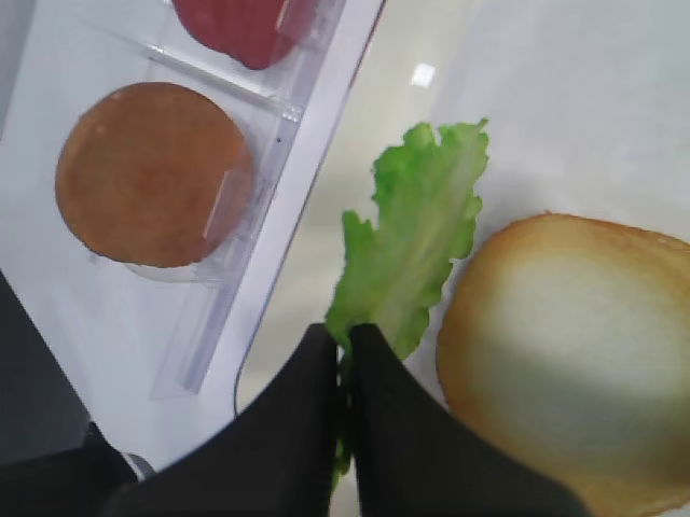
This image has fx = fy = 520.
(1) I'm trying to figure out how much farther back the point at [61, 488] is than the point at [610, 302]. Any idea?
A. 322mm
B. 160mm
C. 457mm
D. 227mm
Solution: D
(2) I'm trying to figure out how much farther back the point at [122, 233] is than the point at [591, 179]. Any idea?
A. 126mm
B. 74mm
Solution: B
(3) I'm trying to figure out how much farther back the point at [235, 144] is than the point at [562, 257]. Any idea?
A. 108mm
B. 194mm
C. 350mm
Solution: A
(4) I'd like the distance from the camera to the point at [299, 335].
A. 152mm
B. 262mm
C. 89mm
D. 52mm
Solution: B
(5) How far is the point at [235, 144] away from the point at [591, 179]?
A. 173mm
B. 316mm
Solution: A
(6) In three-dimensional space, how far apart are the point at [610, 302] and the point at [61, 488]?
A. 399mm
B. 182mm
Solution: A
